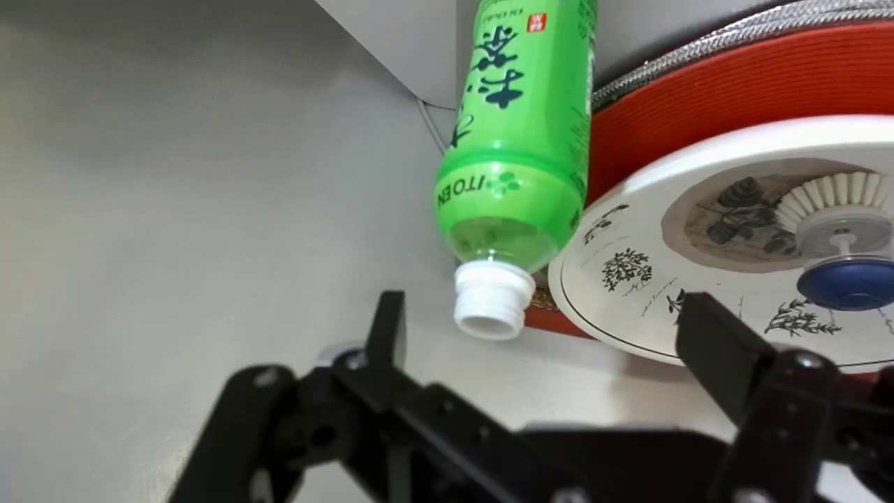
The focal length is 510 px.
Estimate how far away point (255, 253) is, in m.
0.723
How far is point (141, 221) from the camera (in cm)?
72.2
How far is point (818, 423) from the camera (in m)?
0.088
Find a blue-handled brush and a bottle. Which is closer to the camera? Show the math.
Blue-handled brush: pixel (846, 280), depth ≈ 33.3 cm
Bottle: pixel (517, 126), depth ≈ 22.5 cm
Compare the depths: 22.5 < 33.3
Answer: bottle
